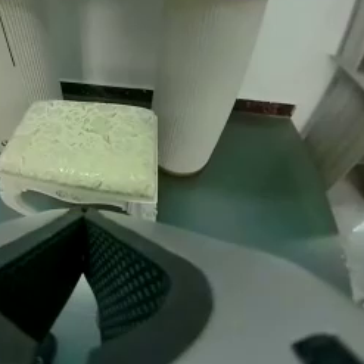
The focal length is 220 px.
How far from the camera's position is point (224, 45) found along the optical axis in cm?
52.1

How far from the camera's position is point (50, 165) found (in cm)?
39.8

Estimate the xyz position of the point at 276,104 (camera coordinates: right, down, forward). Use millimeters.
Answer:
(572, -411, 1326)

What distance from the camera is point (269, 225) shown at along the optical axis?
1010 millimetres

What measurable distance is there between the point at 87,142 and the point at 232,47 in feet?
1.420

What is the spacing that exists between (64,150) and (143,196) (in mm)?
189

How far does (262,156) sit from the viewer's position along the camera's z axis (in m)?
1.200

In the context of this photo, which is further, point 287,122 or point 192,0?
point 287,122

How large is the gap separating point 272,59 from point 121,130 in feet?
3.162

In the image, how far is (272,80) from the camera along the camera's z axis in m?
1.181

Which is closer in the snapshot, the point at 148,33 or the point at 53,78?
the point at 53,78

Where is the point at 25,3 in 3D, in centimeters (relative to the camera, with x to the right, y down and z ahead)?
(-38.8, -47.0, 36.1)

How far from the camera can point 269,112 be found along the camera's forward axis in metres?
1.376

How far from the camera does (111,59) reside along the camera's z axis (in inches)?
37.22

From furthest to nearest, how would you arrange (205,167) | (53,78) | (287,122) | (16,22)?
1. (287,122)
2. (205,167)
3. (53,78)
4. (16,22)

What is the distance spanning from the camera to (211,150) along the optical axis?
37.46 inches

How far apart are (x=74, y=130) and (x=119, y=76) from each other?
28.60 inches
